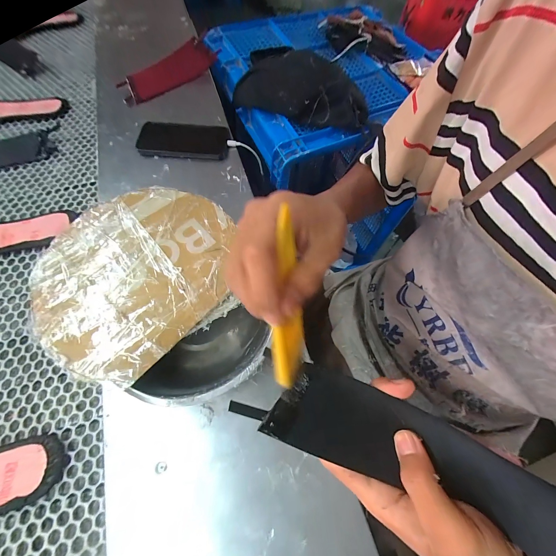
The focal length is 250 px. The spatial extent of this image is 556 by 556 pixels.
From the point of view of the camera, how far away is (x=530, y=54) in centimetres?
16.4

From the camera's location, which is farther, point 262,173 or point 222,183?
point 262,173

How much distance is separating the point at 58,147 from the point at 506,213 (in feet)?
2.24

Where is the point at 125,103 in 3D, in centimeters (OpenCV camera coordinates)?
(-29.6, -33.9, 48.8)

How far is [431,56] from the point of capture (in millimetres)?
631

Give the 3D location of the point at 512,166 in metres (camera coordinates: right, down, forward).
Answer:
(0.169, -0.081, 0.181)

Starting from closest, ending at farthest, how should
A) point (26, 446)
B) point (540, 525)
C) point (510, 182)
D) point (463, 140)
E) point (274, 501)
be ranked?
point (540, 525)
point (510, 182)
point (463, 140)
point (274, 501)
point (26, 446)

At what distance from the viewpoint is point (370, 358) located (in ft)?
1.25

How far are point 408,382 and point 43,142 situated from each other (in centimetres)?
67.6

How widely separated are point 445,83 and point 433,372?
328 millimetres

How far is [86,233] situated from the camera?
29.4 cm

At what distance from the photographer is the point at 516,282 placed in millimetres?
192

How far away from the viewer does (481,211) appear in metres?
0.21

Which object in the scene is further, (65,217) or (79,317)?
(65,217)

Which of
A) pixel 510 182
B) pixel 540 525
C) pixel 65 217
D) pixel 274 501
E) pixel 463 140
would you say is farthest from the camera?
pixel 65 217

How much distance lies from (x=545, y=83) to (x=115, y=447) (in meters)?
0.47

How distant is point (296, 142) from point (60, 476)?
58.4 cm

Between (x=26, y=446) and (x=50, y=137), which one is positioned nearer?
(x=26, y=446)

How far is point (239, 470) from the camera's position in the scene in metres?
0.27

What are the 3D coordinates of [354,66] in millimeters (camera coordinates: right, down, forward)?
(191, -528, 627)

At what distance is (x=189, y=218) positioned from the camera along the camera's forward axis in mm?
309

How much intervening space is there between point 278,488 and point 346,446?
0.13 metres

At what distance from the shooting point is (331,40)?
65.6 cm
